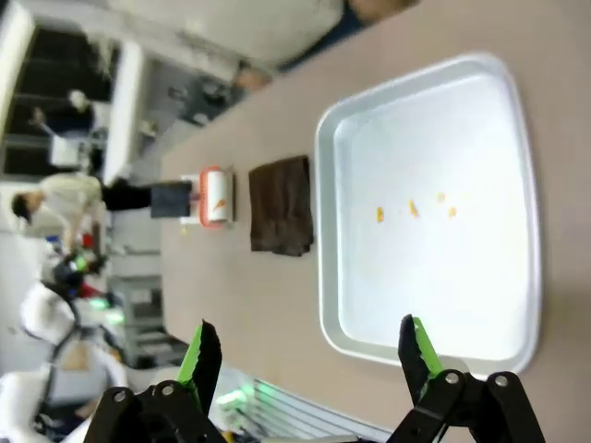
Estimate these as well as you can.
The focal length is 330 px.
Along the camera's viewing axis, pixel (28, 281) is 407.3 centimetres out.
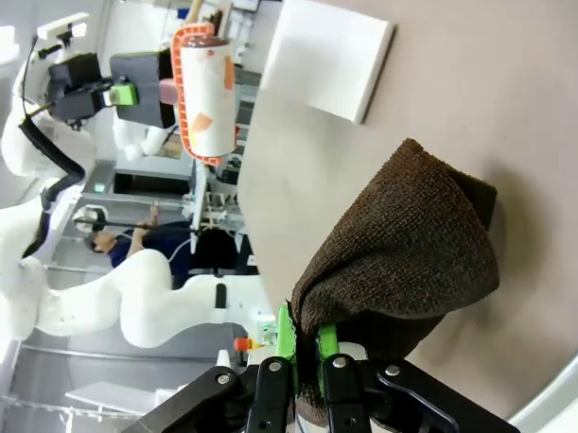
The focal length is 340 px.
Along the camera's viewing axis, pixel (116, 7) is 407.3 centimetres out.
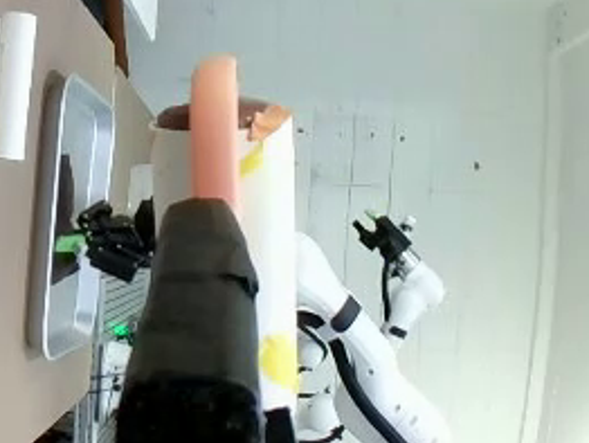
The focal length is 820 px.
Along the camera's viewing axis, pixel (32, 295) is 92.2 centimetres out.
